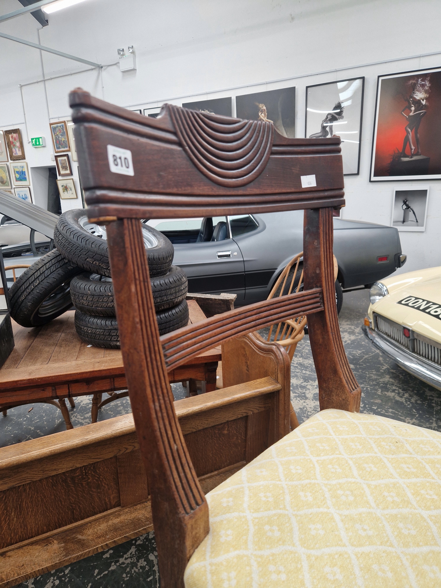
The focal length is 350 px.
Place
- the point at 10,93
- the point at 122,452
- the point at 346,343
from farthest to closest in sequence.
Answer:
the point at 10,93 > the point at 346,343 > the point at 122,452

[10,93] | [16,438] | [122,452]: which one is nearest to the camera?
[122,452]

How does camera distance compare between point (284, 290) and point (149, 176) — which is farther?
point (284, 290)

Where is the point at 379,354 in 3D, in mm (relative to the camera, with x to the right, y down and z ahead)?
(1242, 476, 2719)

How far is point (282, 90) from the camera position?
460 centimetres

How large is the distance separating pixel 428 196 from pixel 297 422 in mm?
3763

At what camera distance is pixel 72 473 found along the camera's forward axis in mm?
807

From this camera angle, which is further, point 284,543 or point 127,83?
point 127,83

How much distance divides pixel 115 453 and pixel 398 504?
24.3 inches

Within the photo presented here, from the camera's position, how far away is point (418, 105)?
3.95 meters

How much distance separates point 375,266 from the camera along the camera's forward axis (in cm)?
320

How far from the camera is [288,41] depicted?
14.7 feet

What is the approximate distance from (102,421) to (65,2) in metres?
5.71

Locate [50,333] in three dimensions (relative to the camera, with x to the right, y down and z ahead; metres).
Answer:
(-0.82, 0.19, 1.68)

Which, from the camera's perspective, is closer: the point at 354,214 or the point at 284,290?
the point at 284,290

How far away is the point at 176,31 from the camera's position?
5.11 metres

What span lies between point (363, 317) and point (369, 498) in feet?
10.6

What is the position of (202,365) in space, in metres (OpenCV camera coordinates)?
(-0.07, 0.30, 1.45)

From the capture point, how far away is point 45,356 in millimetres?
1427

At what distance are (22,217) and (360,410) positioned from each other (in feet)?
7.70

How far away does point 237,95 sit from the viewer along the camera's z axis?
4898 mm

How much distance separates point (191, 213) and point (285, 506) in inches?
18.5

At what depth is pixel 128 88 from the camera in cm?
567
